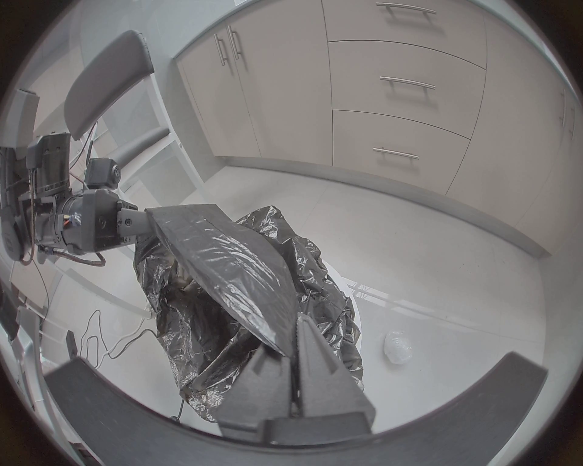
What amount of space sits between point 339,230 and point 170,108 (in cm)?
103.2

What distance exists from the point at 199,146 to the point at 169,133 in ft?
1.890

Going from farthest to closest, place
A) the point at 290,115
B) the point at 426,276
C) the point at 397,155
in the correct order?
1. the point at 290,115
2. the point at 397,155
3. the point at 426,276

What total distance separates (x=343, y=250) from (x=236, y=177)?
2.486 feet

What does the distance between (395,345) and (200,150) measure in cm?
123.3

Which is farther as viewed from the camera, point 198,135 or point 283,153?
point 198,135

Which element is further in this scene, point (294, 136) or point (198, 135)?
point (198, 135)

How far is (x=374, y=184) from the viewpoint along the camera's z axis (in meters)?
0.611

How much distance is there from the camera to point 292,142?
60.8cm

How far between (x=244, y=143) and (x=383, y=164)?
0.664 metres

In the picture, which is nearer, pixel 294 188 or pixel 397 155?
pixel 397 155

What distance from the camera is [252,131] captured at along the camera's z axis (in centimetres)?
65.5

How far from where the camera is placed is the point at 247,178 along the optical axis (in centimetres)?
86.7

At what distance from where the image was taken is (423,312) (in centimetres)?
32.2

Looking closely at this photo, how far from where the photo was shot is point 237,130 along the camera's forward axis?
681mm

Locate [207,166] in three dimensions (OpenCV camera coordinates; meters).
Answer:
(-0.551, -0.441, 0.914)

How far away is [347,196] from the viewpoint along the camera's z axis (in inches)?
25.39

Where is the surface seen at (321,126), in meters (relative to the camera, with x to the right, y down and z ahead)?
(0.110, -0.386, 0.499)

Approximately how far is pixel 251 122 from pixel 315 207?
488 mm

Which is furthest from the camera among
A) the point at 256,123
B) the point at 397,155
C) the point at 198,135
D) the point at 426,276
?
the point at 198,135

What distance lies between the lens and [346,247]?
1.620ft

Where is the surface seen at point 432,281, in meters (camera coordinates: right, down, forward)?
(0.428, 0.147, 0.365)

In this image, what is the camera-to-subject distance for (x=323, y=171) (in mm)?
707
